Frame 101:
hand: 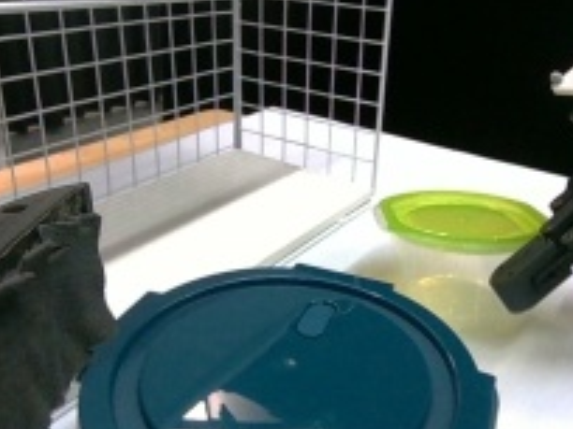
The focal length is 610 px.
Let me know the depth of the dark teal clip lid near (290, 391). around 0.220 m
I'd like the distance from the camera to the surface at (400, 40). around 1.365 m
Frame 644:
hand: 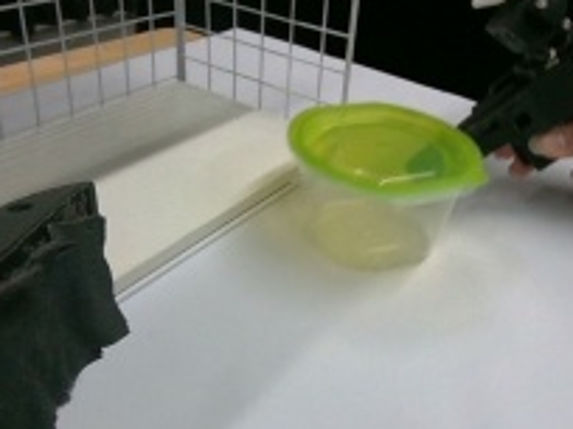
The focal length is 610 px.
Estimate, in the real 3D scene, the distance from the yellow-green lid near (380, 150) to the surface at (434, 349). around 0.132 m
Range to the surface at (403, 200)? around 0.302 m
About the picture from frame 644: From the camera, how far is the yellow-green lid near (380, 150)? around 0.367 m
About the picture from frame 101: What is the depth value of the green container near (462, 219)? around 0.377 m
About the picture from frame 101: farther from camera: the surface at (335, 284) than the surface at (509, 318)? no
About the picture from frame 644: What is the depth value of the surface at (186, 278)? around 0.318 m
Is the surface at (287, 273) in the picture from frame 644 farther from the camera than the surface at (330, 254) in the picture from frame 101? no
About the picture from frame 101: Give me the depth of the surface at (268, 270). around 0.294 m
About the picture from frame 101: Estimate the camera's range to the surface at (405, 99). around 1.404 m
